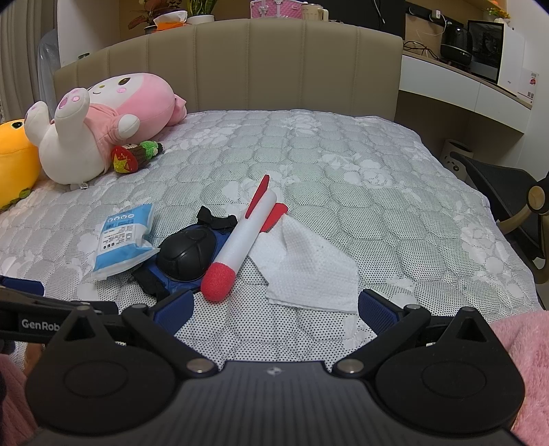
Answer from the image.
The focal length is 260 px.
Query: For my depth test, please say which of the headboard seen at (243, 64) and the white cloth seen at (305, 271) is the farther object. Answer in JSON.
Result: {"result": "headboard"}
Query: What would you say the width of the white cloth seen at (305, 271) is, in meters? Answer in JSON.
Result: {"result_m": 0.124}
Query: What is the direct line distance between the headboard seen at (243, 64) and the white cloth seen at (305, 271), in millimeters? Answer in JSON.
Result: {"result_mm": 769}
